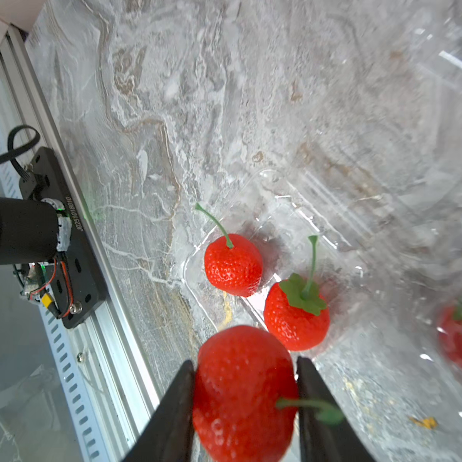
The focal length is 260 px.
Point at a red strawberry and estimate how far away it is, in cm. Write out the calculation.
Pixel: (243, 391)
Opposite edges: (193, 393), (298, 393)
Apparent span = 298 − 193 = 105 px
True span ≈ 3.1 cm
Distance from the camera = focal length × true span / apparent span = 260 × 3.1 / 105 = 7.7 cm
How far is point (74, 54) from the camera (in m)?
0.301
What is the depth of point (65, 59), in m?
0.308
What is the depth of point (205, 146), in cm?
21.3
